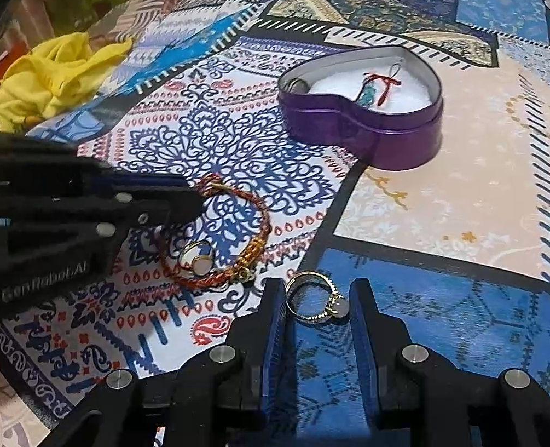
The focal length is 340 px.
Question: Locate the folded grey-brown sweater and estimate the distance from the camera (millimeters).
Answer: This photo doesn't show any folded grey-brown sweater.

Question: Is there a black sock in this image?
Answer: No.

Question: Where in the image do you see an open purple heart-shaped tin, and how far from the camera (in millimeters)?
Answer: [405, 141], 156mm

